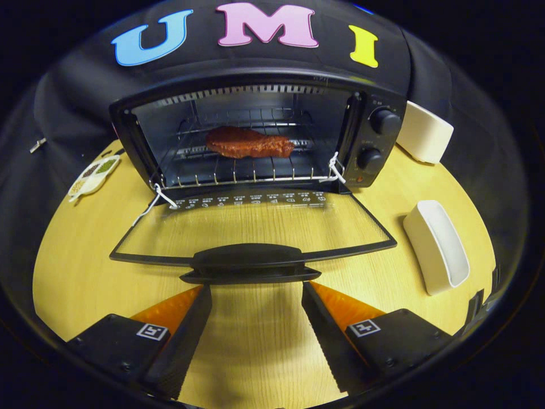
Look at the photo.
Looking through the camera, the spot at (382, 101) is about 15.1 centimeters away.
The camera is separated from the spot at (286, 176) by 26.4 centimeters.
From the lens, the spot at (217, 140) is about 20.8 centimeters away.
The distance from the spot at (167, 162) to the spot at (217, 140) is 9.8 centimeters.
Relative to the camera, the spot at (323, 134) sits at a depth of 24.9 centimeters.
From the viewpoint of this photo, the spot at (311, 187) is 26.8 centimeters away.
